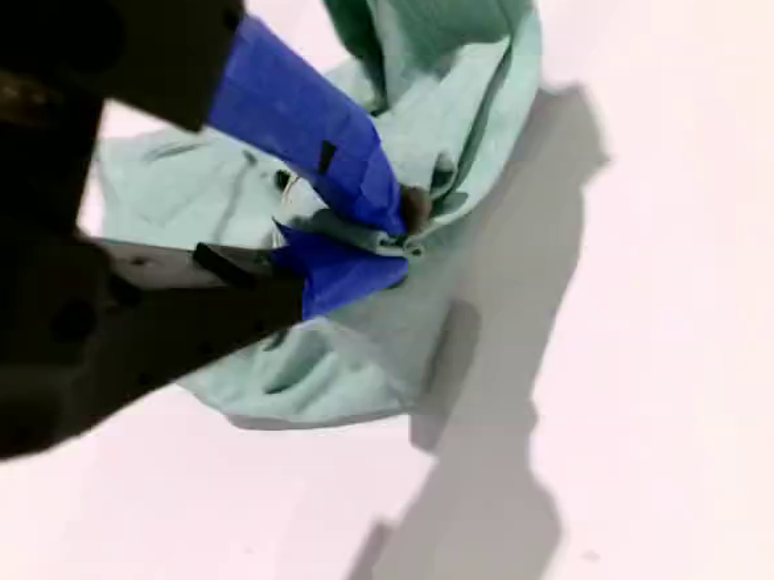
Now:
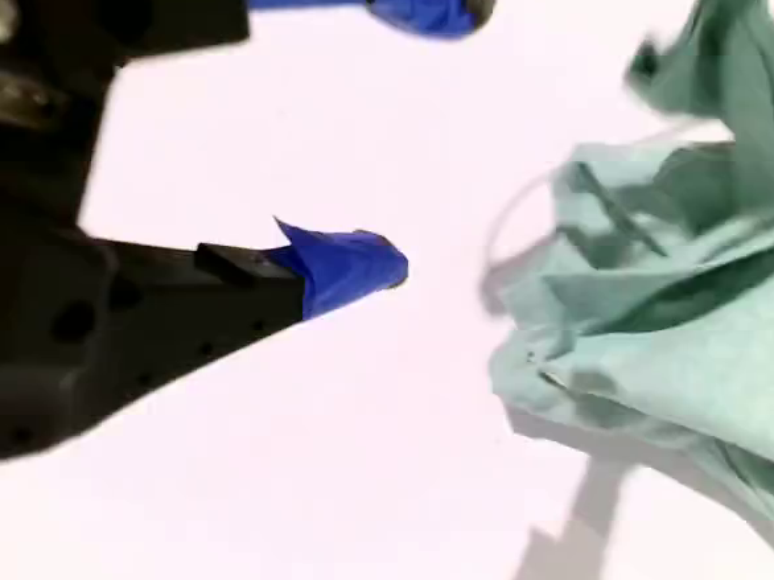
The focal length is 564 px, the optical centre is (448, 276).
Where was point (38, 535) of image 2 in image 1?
out of view
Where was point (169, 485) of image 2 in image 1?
out of view
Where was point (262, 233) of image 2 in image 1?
out of view
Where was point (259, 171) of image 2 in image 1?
out of view
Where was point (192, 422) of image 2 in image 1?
out of view
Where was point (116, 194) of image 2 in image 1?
out of view
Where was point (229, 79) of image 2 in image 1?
out of view
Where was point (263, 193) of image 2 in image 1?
out of view
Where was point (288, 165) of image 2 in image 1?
out of view
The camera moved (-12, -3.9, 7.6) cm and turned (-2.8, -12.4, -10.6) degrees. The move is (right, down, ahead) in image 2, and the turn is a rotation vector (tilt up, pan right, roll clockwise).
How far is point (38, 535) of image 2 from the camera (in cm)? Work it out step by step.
Match in image 1: out of view, so can't triangulate
Depth by eye ≈ 33.1 cm
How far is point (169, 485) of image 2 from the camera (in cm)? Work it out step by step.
Match in image 1: out of view, so can't triangulate
Depth by eye ≈ 28.6 cm
